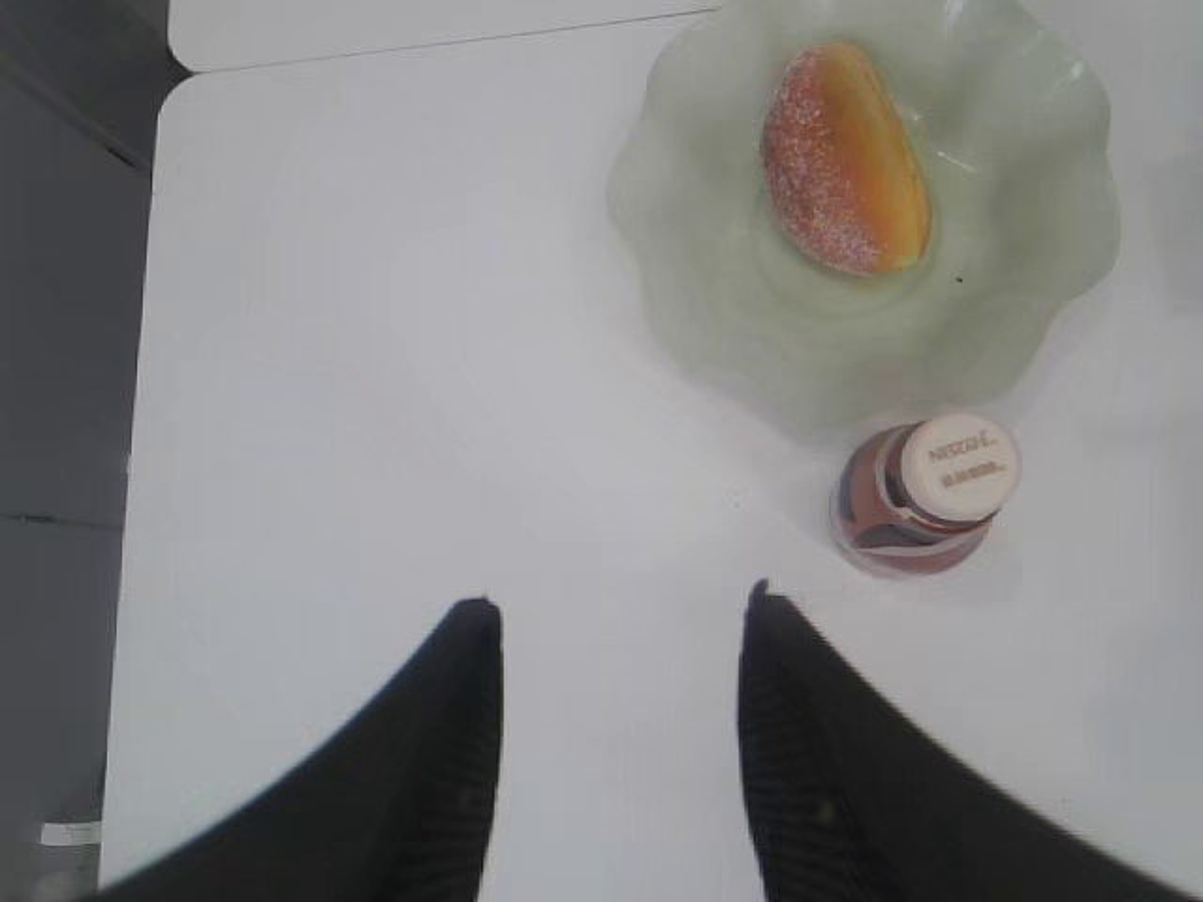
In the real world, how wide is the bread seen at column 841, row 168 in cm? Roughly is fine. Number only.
6
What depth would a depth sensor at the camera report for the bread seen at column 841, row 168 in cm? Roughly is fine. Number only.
40
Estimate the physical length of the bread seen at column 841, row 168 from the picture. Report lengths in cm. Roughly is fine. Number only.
11
